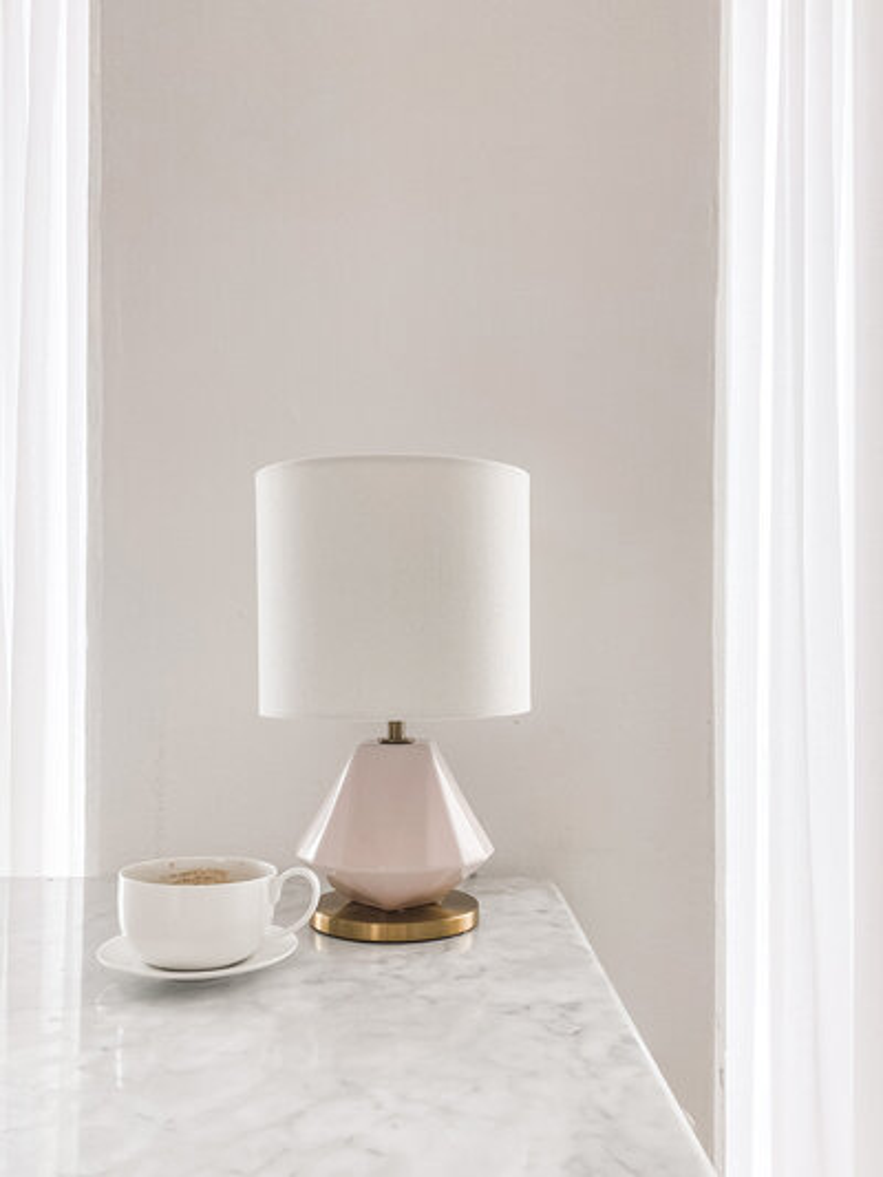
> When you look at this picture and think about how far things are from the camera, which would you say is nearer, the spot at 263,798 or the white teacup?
The white teacup
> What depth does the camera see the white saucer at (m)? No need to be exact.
Approx. 1.1 metres
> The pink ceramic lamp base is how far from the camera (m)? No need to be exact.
Approx. 1.2 metres
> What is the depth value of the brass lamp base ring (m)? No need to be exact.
Approx. 1.2 metres
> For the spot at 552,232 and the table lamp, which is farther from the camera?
The spot at 552,232
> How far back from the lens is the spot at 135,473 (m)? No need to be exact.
Approx. 1.4 metres
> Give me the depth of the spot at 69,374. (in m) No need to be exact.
Approx. 1.5 metres
